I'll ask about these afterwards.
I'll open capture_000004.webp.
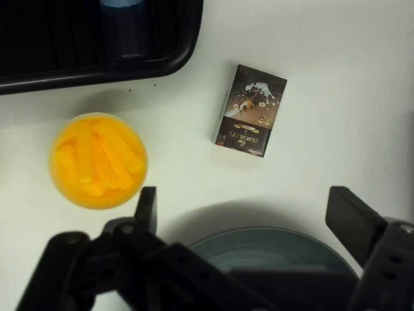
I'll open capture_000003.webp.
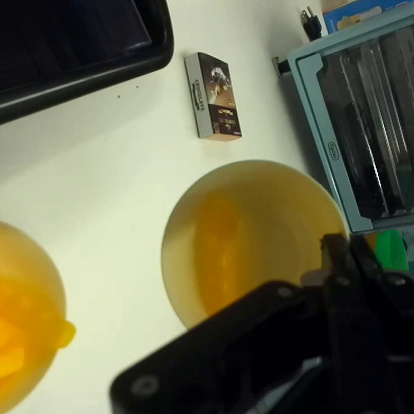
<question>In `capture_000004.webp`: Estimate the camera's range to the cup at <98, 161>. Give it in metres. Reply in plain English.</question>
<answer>The cup at <98, 161> has a depth from the camera of 0.256 meters.</answer>
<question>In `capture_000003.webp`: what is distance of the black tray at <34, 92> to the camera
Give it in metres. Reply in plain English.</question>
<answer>The depth at the black tray at <34, 92> is 0.228 meters.</answer>
